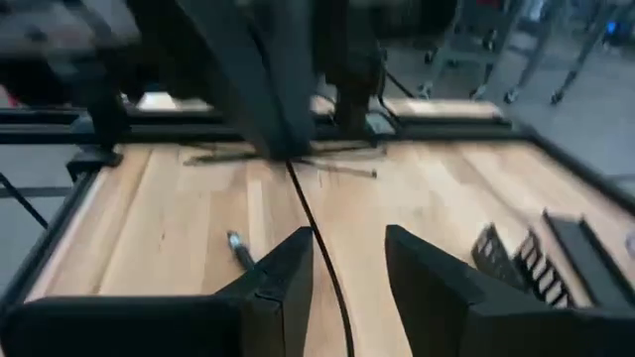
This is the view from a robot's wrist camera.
For a person facing the camera, which one is on their right, the black bar @ (21, 286) or the thin black strip @ (347, 336)? the black bar
If this photo were flipped horizontally, which side would the black bar @ (21, 286) be on, right or left? right
